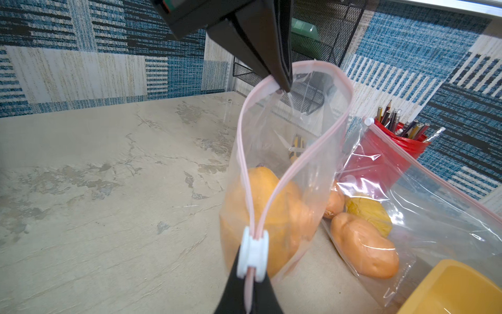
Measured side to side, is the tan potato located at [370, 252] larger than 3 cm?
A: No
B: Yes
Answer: B: Yes
